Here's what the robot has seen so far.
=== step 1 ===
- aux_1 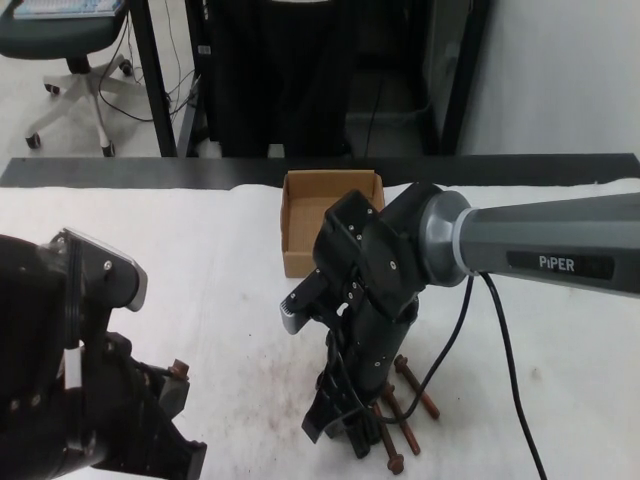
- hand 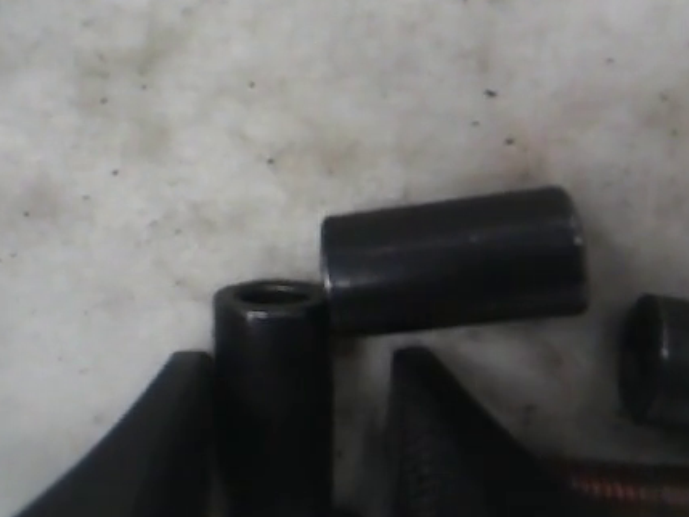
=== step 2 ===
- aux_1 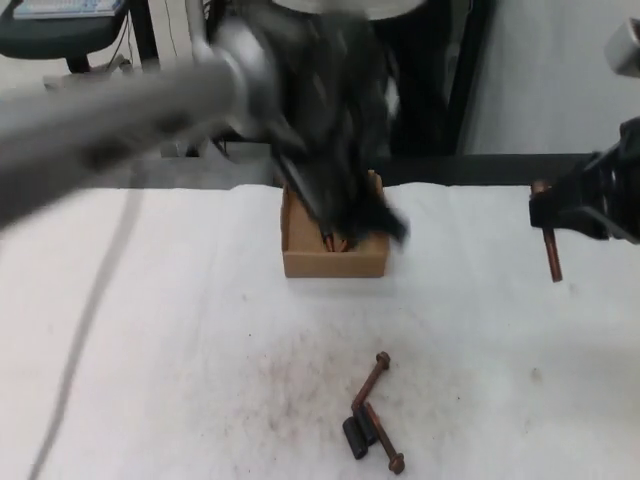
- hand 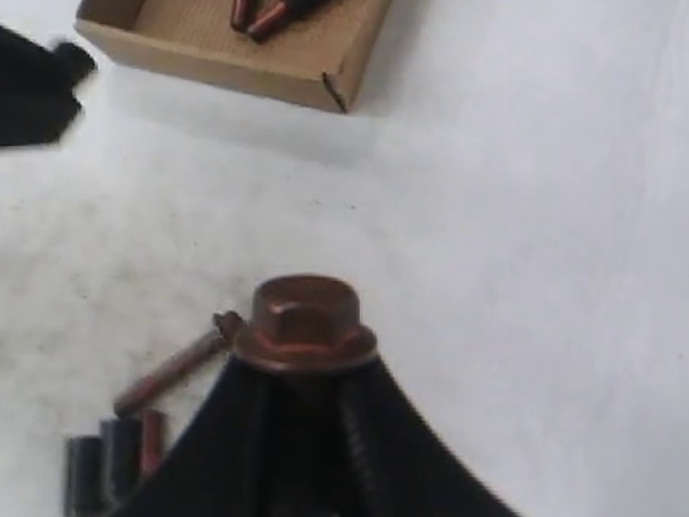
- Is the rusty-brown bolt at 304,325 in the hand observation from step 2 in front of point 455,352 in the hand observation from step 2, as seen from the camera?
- yes
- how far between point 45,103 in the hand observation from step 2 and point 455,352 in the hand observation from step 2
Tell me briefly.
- Somewhere around 19.6 centimetres.
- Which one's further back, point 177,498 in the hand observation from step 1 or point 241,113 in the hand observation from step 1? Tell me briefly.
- Looks like point 241,113 in the hand observation from step 1.
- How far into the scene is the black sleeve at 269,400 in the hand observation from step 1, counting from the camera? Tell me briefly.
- Around 11.1 centimetres.
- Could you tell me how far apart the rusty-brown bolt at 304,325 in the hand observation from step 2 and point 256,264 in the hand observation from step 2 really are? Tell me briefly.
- 28.0 centimetres
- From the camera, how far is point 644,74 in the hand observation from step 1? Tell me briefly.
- Roughly 11.0 centimetres from the viewpoint.
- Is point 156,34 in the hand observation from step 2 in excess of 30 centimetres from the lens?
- yes
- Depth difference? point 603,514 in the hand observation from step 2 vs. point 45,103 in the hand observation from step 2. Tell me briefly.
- My estimate is 5.3 centimetres.
